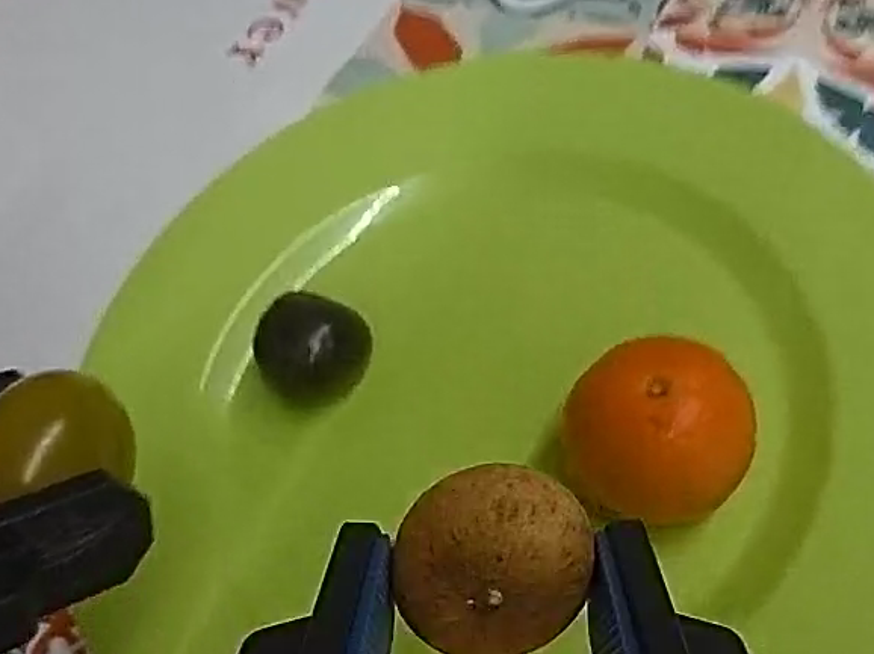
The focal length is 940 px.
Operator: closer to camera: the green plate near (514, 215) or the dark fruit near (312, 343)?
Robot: dark fruit
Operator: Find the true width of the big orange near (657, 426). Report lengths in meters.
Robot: 0.039
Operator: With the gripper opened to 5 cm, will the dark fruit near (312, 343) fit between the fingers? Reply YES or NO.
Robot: YES
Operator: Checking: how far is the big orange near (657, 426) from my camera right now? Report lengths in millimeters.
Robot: 177
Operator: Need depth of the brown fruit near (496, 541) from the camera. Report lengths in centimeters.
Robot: 11.0
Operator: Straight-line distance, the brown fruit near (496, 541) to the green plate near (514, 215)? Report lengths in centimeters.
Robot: 15.2
